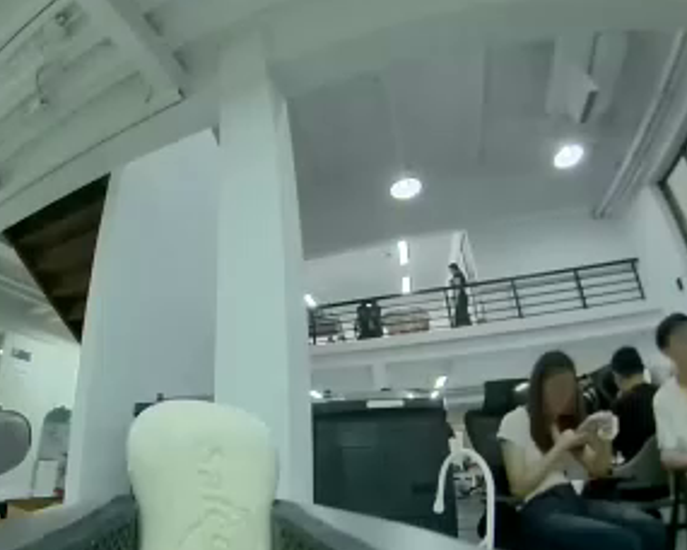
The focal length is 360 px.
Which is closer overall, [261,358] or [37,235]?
[261,358]

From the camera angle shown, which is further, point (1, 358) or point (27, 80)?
point (1, 358)

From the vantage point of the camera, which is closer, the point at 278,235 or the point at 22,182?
the point at 278,235

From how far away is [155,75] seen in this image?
133.4cm

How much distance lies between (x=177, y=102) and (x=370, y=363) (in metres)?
4.48

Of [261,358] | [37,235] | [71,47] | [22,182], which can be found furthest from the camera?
[37,235]

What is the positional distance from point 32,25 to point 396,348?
5.11m

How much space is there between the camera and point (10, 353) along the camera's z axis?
258.3 cm

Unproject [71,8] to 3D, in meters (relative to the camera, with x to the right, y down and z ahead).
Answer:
(-0.974, -1.162, 1.061)

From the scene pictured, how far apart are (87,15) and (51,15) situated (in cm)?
24.2

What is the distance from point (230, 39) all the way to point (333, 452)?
1.71 metres

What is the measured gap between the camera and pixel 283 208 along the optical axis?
42.38 inches

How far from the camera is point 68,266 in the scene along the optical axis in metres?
2.11

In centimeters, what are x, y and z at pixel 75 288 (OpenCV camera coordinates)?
(-190.3, 4.8, 215.4)

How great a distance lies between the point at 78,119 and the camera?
1517mm

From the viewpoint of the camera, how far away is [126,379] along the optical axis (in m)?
1.33

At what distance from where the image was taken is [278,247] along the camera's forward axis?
994 mm

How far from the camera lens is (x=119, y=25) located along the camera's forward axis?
3.623ft

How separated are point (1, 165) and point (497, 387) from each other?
9.895 feet

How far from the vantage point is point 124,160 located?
161.4 centimetres

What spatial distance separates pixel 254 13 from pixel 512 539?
230.0cm

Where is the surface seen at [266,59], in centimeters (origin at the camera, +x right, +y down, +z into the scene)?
(-25.0, -86.4, 136.6)

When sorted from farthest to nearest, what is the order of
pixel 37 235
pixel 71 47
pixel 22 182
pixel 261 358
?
pixel 37 235, pixel 22 182, pixel 71 47, pixel 261 358
